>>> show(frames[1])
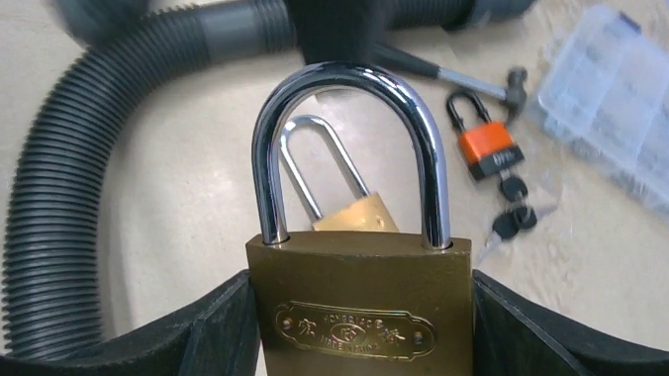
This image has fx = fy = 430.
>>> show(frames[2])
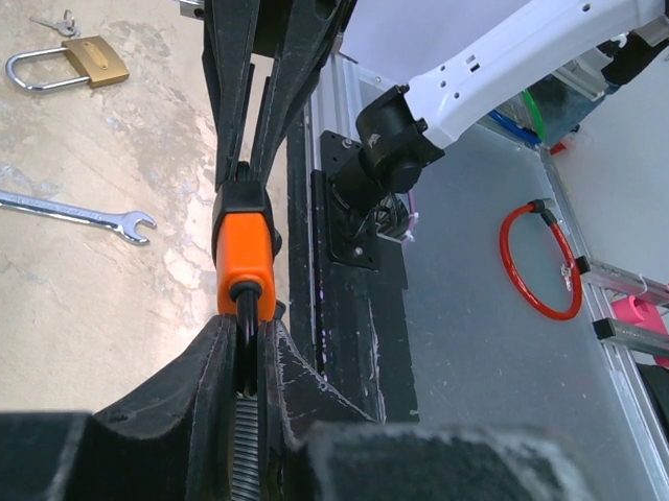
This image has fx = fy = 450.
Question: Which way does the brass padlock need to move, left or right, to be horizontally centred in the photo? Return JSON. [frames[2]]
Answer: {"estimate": "right"}

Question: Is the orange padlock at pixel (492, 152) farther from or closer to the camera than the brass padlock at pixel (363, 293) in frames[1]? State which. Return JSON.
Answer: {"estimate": "farther"}

